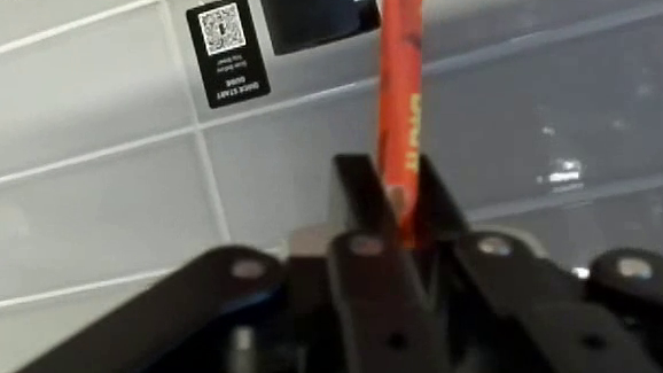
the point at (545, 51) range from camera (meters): 0.549
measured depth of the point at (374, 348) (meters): 0.099
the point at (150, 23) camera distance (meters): 0.609
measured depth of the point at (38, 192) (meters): 0.666
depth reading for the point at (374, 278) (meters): 0.121
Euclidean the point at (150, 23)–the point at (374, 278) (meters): 0.525
